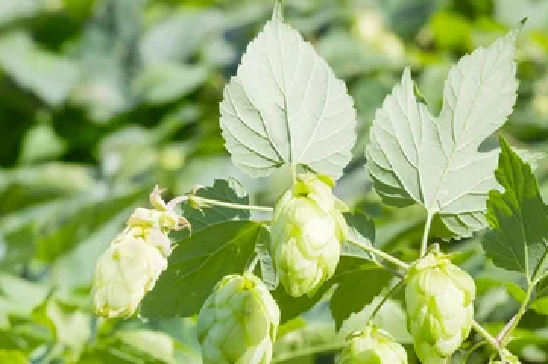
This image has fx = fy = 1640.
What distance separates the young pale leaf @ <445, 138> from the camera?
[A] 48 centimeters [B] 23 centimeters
A
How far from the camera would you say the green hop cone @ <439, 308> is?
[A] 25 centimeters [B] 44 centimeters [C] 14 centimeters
B
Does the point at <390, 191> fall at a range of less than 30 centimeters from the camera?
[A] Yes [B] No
B
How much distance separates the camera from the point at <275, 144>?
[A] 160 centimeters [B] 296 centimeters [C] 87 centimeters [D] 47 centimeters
D
